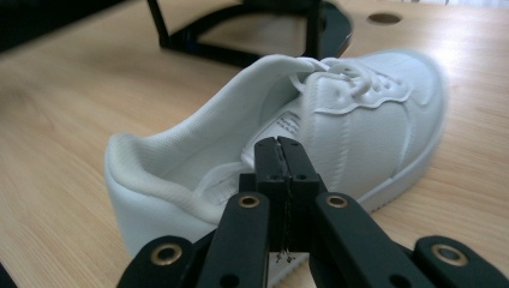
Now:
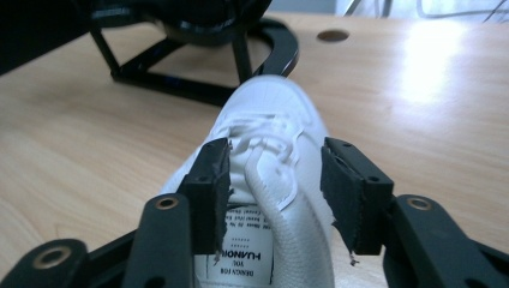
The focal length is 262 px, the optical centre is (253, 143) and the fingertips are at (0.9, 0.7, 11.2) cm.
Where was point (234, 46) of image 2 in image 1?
[307, 14]
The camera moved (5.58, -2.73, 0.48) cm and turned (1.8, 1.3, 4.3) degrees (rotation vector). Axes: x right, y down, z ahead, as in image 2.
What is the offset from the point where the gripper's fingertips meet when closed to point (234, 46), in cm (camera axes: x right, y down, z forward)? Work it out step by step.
Same point in image 1: (307, 14)
Lens distortion: small
Corrected for the turn = (307, 14) rotated by (-1.8, -1.3, -4.3) degrees = (291, 21)
Shift in x = 291 - 234 = 57 px
Pixels from centre = 291 - 253 = 38 px
Depth = (focal length * move right - pixels from centre * move ahead) / shift = (262 * 5.58 - 38 * 0.48) / 57 = (1461.96 - 18.24) / 57 = 1443.72 / 57 = 25.3 cm
Right of the camera = (x - centre x) * depth / focal length = (234 - 253) * 25.3 / 262 = -1.8 cm
Down from the camera = (y - centre y) * depth / focal length = (46 - 143) * 25.3 / 262 = -9.4 cm
From the fingertips = (right, down, depth) - fingertips = (-1.8, -9.4, 25.3) - (0.9, 0.7, 11.2) = (-2.7, -10.1, 14.1) cm
Between the fingers? no
